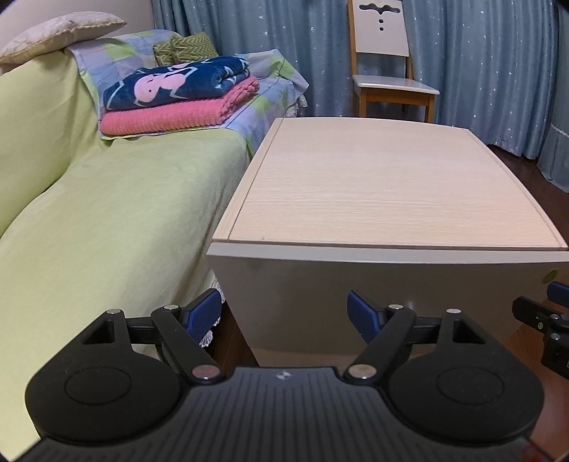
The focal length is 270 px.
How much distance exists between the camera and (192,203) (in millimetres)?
457

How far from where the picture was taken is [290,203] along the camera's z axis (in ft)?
0.857

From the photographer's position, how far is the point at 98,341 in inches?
2.91

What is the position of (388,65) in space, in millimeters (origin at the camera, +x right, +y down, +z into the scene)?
(601, -987, 1269)

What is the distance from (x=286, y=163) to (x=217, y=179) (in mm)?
258

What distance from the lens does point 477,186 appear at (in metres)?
0.261

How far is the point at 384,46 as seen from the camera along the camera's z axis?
114.9 centimetres

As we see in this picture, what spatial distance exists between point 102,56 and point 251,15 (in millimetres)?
929

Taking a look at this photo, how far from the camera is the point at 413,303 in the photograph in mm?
224

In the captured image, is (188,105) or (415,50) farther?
(415,50)

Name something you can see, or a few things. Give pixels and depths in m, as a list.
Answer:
- pale wooden desk (387,188): 0.268 m

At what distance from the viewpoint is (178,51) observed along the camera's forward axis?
2.977 feet

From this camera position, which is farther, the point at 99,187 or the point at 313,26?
the point at 313,26

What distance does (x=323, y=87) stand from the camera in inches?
55.37

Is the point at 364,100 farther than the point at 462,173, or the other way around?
the point at 364,100

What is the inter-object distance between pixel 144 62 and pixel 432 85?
158.2cm

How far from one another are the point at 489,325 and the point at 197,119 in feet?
2.627

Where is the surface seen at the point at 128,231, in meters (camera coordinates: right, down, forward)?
(-0.244, -0.001, 0.360)
